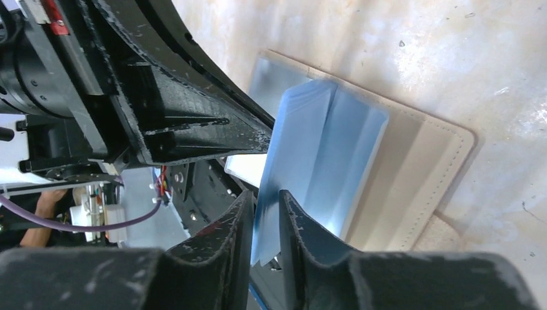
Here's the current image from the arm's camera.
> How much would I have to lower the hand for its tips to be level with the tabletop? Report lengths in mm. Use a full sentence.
The tool tip's height over the tabletop is 49 millimeters.
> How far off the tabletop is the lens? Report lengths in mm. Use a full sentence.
The lens's height over the tabletop is 138 millimeters.
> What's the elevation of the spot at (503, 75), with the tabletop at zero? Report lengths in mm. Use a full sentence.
Measured up from the tabletop, the spot at (503, 75) is at 0 millimeters.
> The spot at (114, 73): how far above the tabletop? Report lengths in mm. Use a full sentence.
The spot at (114, 73) is 110 millimeters above the tabletop.
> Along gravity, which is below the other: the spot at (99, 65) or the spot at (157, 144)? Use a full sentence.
The one that's lower is the spot at (157, 144).
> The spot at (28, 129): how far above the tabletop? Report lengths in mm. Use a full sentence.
Measured up from the tabletop, the spot at (28, 129) is at 154 millimeters.
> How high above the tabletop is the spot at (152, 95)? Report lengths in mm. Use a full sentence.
The spot at (152, 95) is 90 millimeters above the tabletop.
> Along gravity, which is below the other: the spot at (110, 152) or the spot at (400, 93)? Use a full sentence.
The one that's lower is the spot at (400, 93).
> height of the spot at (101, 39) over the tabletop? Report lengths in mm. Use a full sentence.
The spot at (101, 39) is 115 millimeters above the tabletop.
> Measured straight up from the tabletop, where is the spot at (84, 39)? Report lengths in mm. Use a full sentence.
Measured up from the tabletop, the spot at (84, 39) is at 122 millimeters.
